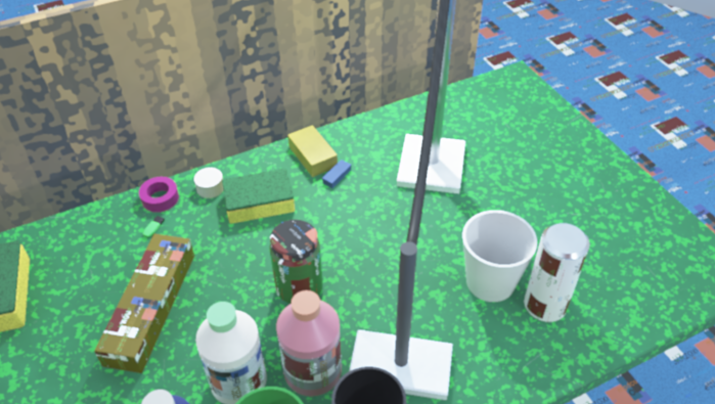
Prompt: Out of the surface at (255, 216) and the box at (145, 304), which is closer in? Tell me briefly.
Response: The closer one is the box at (145, 304).

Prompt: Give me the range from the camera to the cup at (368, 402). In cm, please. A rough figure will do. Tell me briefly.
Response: About 79 centimeters.

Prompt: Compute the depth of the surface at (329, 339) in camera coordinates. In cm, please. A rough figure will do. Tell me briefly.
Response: It's roughly 76 centimeters from the lens.

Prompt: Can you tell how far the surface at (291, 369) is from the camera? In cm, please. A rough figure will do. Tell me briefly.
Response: About 79 centimeters.

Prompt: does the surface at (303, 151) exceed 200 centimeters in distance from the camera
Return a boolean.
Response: False

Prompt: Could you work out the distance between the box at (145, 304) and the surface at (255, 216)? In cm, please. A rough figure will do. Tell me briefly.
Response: It's about 20 centimeters.

